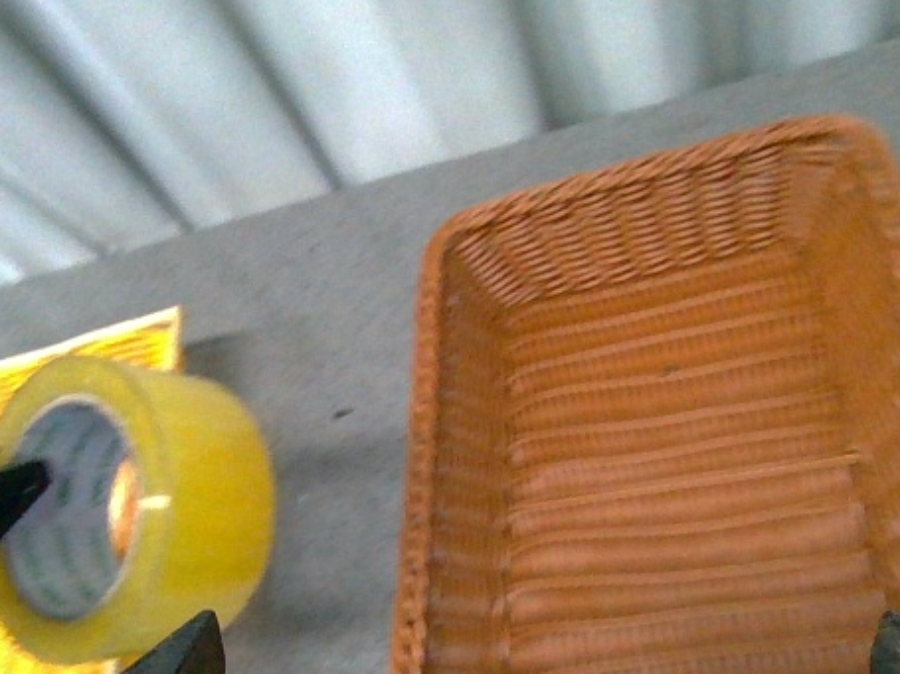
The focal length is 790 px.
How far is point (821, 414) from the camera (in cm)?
38.0
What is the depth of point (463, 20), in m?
0.49
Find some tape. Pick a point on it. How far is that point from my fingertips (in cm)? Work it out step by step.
Where the fingertips would meet: at (527, 633), depth ≈ 10.0 cm
Tape: at (84, 586), depth ≈ 29.1 cm
Forward = object depth − fingertip depth = 29.1 − 10.0 = 19.1 cm
Right of the fingertips ≈ -15.0 cm
Down from the fingertips ≈ 2.6 cm
Total distance = √(forward² + right² + down²) = √(19.1² + (-15.0)² + 2.6²) = 24.4 cm
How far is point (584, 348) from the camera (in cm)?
45.0
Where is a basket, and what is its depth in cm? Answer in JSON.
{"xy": [699, 445], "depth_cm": 39.6}
